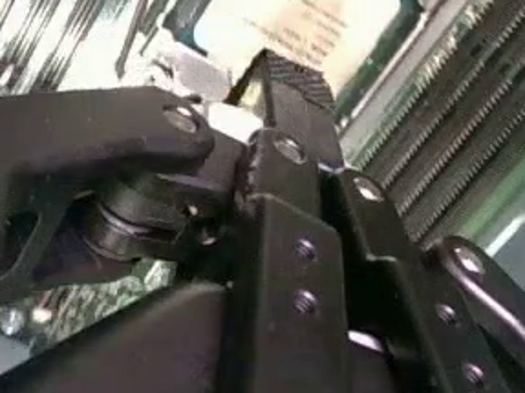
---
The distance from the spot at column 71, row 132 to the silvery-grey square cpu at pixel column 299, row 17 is 0.102 metres.
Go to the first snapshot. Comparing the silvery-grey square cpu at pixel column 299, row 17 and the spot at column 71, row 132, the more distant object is the silvery-grey square cpu at pixel column 299, row 17.
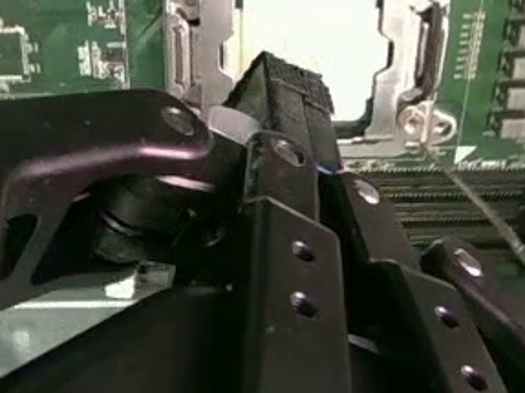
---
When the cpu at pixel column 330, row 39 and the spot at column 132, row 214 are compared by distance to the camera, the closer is the spot at column 132, row 214.
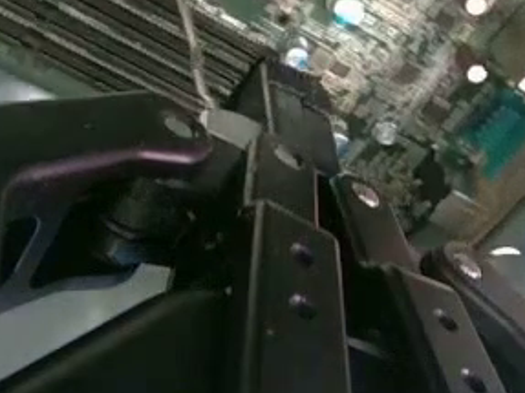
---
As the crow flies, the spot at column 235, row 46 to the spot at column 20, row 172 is 0.138 metres.
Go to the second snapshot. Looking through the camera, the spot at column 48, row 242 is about 0.101 metres away.
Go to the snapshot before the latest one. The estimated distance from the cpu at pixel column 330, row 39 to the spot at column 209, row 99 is 0.041 metres.
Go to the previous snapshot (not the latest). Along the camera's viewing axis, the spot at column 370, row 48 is 0.216 metres out.
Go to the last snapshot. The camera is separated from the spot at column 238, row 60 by 0.220 metres.
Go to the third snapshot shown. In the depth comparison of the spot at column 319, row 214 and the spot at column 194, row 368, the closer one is the spot at column 194, row 368.
